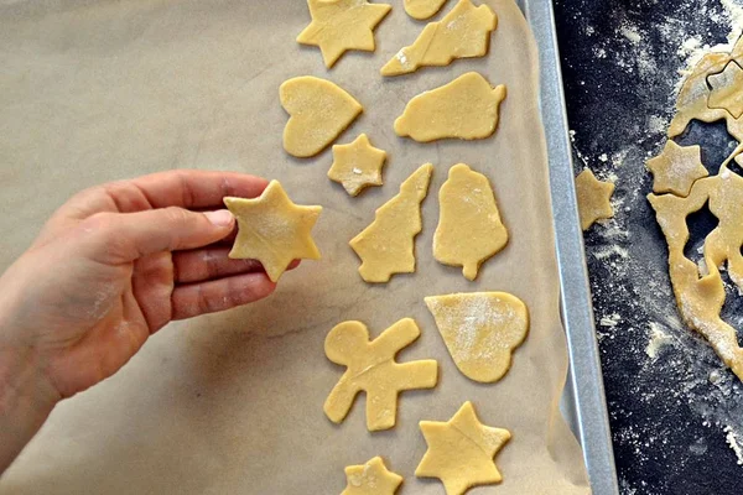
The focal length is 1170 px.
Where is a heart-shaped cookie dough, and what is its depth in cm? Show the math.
Location: (315, 114)
Edge pixels: (292, 155), (332, 83)
Span in the image = √((332 − 292)² + (155 − 83)²) = 82 px
Actual span ≈ 4.5 cm
Distance from the camera = focal length × actual span ÷ span in the image = 1170 × 4.5 ÷ 82 = 64.2 cm
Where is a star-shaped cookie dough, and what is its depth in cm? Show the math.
Location: (274, 229)
Edge pixels: (224, 198), (318, 259)
Span in the image = √((318 − 224)² + (259 − 198)²) = 112 px
Actual span ≈ 5.7 cm
Distance from the camera = focal length × actual span ÷ span in the image = 1170 × 5.7 ÷ 112 = 59.5 cm
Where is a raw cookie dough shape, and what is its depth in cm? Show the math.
Location: (394, 232)
Edge pixels: (368, 281), (427, 163)
Span in the image = √((427 − 368)² + (281 − 163)²) = 132 px
Actual span ≈ 7.0 cm
Distance from the camera = focal length × actual span ÷ span in the image = 1170 × 7.0 ÷ 132 = 62.0 cm
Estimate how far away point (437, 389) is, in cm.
60.3
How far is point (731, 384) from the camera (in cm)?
64.7
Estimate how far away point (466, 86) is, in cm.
62.6
